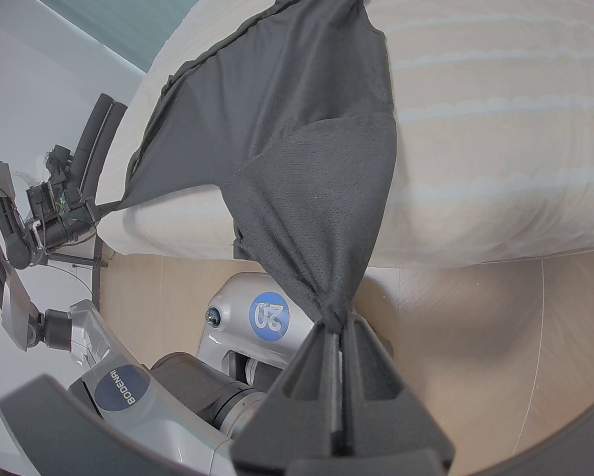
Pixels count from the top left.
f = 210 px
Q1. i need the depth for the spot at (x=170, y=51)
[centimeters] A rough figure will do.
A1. 65

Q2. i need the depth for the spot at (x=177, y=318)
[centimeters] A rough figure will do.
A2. 99

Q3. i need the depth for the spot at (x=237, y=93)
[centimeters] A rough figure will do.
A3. 28

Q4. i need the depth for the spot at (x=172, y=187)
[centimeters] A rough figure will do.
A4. 33

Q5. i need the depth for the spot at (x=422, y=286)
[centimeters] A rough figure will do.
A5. 48

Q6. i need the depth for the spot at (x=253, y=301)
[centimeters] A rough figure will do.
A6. 44

